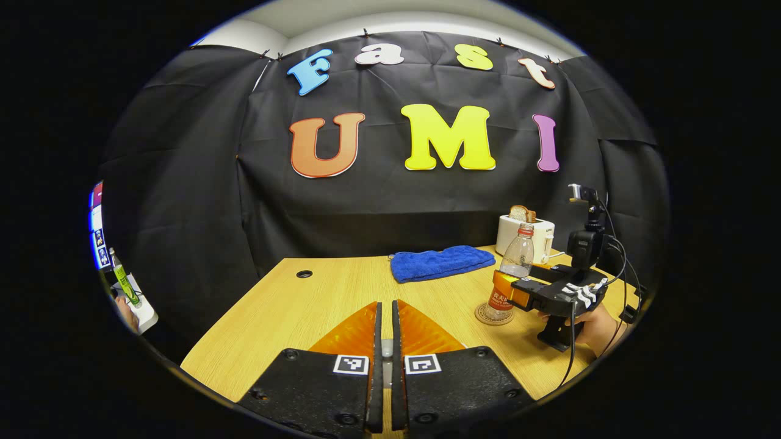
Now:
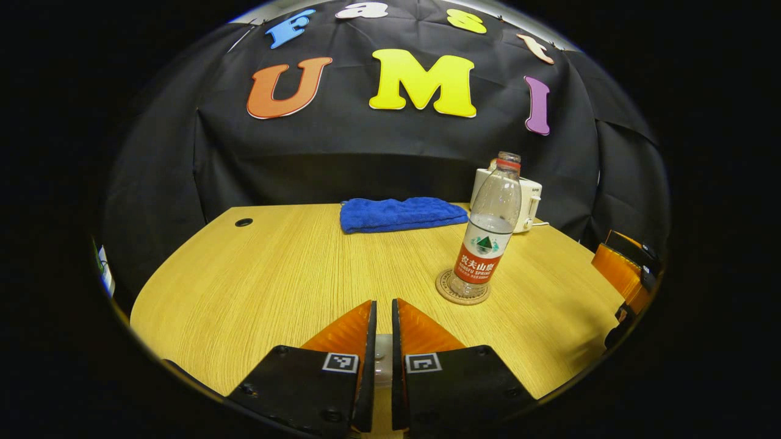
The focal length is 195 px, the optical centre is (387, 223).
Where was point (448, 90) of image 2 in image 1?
[470, 145]
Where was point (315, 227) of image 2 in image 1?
[372, 278]
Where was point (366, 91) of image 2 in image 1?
[401, 152]
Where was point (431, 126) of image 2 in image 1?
[458, 182]
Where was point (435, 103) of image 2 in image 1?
[461, 160]
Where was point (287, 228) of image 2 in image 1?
[348, 279]
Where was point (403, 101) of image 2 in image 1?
[433, 161]
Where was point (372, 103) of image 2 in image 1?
[408, 165]
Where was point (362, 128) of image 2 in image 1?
[401, 189]
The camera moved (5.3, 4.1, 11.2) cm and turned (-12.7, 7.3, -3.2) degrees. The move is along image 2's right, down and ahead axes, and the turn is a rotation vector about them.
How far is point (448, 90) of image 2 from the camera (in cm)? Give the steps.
In image 1: (470, 145)
Lens distortion: too large to triangulate
Estimated depth ≈ 45.7 cm
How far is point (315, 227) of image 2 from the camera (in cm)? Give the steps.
In image 1: (372, 278)
Lens distortion: too large to triangulate
Estimated depth ≈ 44.6 cm
